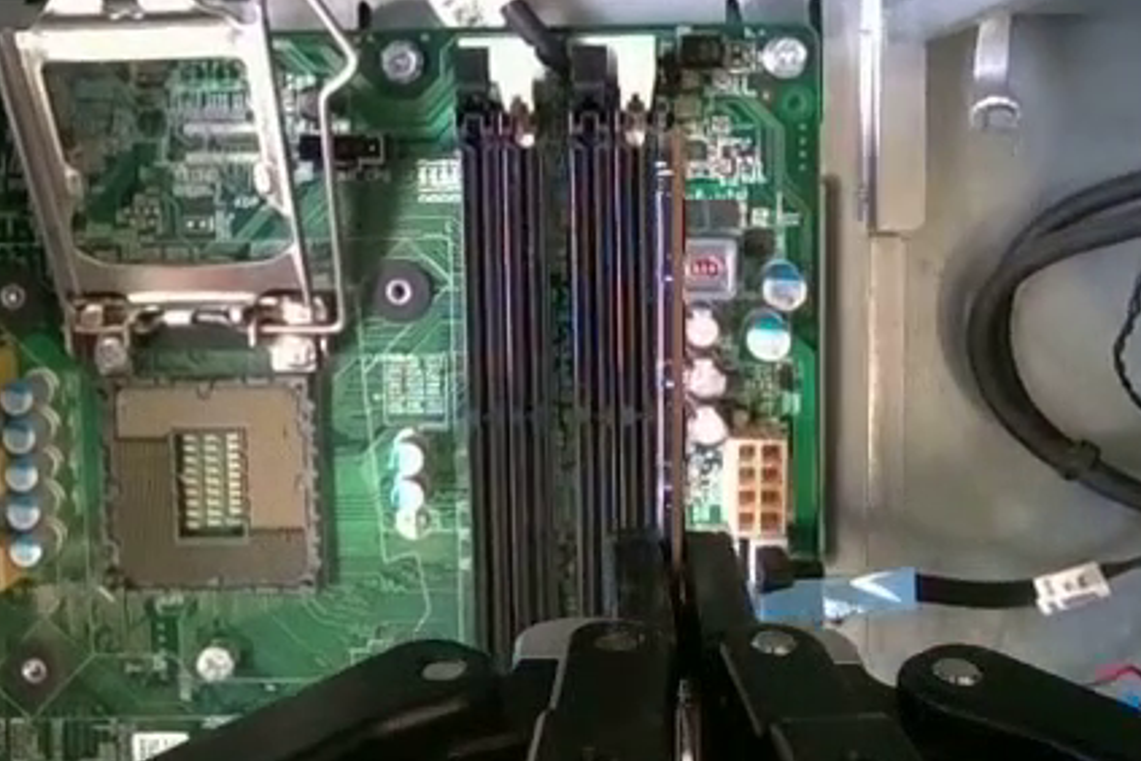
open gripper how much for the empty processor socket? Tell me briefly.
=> I'd put it at 4.0 centimeters.
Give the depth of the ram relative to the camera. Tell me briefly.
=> 19.5 centimeters, roughly.
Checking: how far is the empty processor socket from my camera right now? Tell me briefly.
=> I'd estimate 20.5 centimeters.
